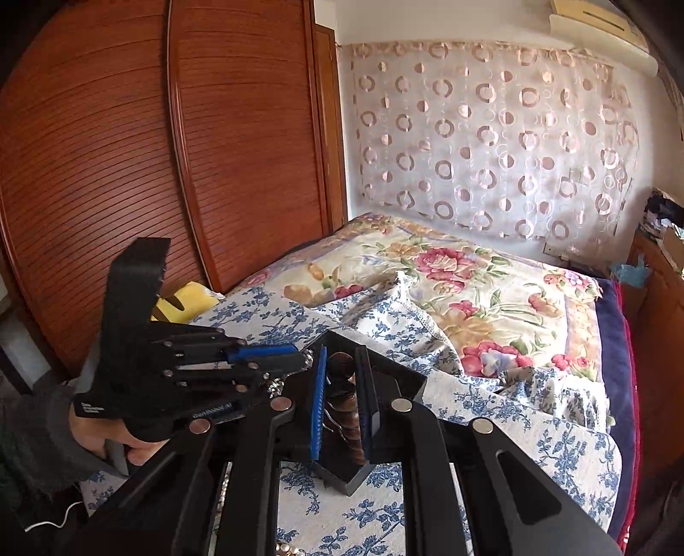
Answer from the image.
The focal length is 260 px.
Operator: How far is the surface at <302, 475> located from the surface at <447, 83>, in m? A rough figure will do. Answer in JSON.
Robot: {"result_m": 2.1}
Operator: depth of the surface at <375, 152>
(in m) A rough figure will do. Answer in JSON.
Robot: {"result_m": 2.0}
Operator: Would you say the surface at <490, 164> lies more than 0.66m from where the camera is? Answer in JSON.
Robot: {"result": true}
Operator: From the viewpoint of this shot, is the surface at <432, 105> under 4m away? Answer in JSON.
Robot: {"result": true}
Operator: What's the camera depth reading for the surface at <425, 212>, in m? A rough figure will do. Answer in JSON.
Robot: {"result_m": 2.0}
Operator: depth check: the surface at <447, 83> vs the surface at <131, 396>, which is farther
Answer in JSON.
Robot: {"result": "surface at <447, 83>"}
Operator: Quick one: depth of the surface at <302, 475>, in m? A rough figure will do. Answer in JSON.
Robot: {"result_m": 0.2}
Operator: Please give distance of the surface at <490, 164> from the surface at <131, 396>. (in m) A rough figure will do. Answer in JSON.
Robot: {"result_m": 2.0}
